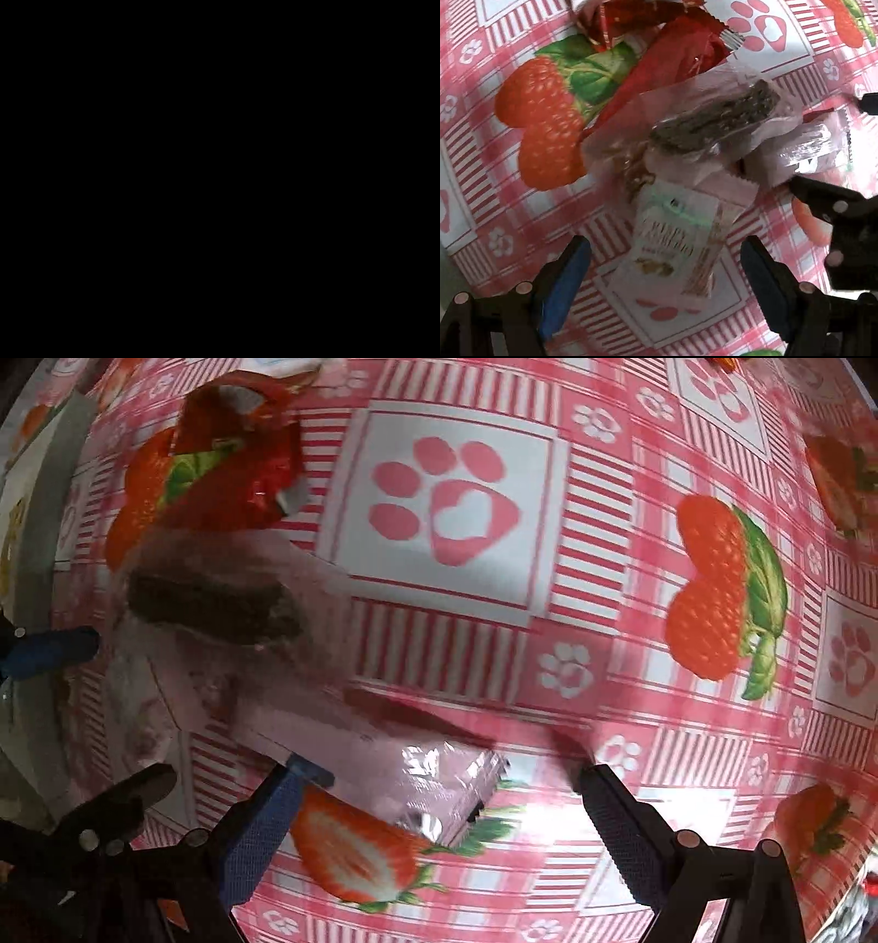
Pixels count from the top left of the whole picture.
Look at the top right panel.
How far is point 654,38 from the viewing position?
0.112 m

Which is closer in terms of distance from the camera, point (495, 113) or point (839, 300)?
point (839, 300)

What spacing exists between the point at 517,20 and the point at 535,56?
3.4cm

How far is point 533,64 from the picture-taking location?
0.107m

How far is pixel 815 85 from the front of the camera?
0.407 feet

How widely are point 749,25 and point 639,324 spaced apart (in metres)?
0.193

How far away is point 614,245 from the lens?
0.390 ft

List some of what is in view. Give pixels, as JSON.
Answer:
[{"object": "white cracker packet", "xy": [670, 245]}, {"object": "dark bar", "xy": [717, 117]}]

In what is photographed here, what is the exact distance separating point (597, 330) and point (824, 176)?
0.174 metres

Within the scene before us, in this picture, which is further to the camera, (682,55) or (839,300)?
(682,55)

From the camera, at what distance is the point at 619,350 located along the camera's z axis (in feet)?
0.410

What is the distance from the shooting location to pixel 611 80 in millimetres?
112

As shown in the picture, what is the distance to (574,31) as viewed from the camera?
108 millimetres

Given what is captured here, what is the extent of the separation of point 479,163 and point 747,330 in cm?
20.0

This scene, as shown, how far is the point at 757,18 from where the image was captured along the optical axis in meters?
0.116

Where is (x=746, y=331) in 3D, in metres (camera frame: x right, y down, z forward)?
(0.060, 0.106, 0.132)

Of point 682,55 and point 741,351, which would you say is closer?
point 682,55

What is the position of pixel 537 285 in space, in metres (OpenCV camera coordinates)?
(-0.043, 0.038, 0.071)
